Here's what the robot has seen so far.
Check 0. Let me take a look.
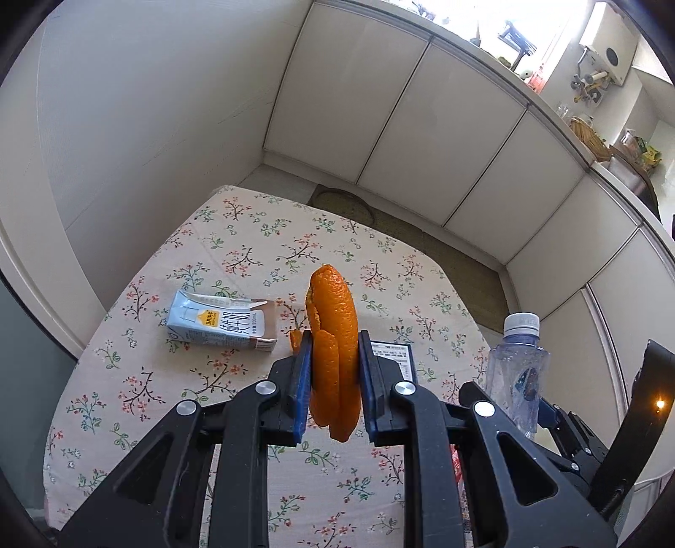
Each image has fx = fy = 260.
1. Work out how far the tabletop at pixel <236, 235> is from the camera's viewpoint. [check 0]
Depth: 36.5 cm.
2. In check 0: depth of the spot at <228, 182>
Close to 76.7 cm.
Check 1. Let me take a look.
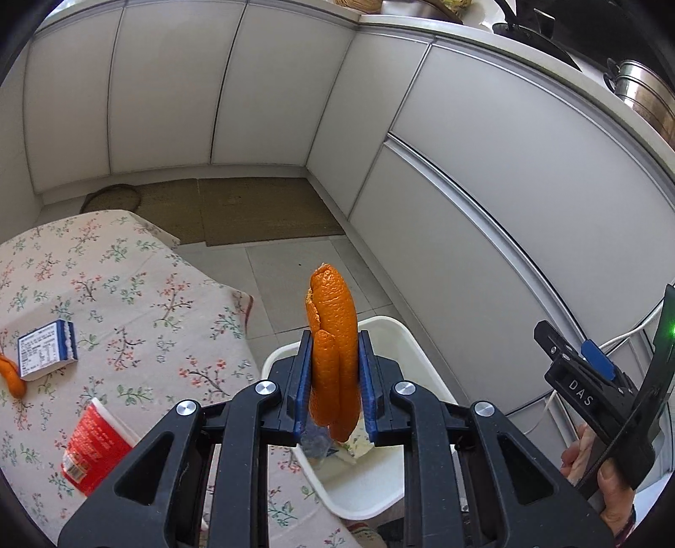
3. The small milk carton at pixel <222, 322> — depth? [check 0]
It's roughly 25.2 cm from the lens.
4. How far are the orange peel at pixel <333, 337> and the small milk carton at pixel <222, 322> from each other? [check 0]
The distance is about 19.1 cm.
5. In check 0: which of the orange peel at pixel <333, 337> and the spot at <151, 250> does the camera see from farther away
The spot at <151, 250> is more distant.
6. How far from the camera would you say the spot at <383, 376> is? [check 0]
That's 8.7 cm.
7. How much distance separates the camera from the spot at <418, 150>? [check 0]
I'd estimate 81.1 cm.
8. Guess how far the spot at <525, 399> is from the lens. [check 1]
The camera is 38.6 cm from the spot at <525, 399>.
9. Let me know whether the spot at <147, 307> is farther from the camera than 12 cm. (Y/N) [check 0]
Y
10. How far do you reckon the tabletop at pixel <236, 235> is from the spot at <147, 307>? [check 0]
Somewhere around 17.1 cm.
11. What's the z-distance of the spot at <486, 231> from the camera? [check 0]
Depth: 97.7 cm.
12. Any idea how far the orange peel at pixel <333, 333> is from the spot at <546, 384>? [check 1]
Just about 51.0 cm.
